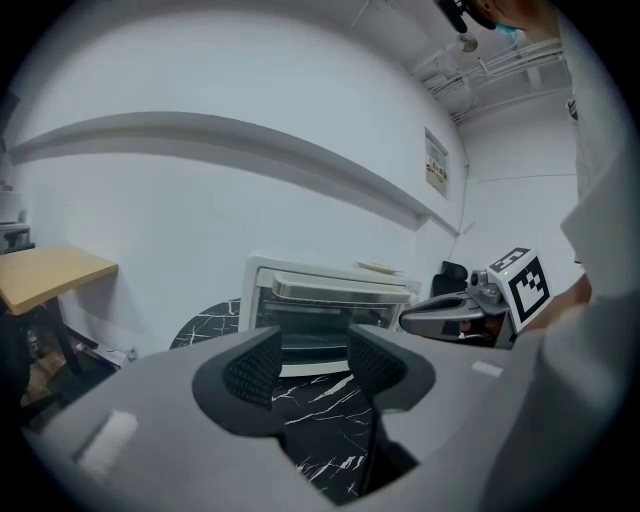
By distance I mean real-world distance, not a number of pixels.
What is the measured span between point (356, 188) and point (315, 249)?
0.477 m

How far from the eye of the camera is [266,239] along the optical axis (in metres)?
0.745

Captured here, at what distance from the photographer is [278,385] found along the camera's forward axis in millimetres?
254

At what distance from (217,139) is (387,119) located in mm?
1048

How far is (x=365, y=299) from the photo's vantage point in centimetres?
24.1

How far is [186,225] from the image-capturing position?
0.586 metres

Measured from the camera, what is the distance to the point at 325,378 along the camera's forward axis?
0.299 metres

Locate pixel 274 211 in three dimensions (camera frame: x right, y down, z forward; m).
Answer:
(-0.217, -0.216, 0.742)

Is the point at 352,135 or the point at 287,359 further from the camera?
the point at 352,135

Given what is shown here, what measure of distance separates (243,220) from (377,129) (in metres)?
0.951

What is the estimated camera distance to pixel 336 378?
0.304 metres

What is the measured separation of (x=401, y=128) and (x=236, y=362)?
54.29 inches

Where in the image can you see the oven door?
(330, 305)

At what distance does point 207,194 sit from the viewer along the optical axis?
0.607m

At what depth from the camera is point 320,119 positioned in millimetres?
610

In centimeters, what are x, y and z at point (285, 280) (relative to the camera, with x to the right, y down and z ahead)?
(-4.5, 3.8, 21.1)

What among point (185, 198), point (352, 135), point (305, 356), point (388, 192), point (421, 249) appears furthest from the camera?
point (421, 249)

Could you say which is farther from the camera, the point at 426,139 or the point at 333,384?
the point at 426,139
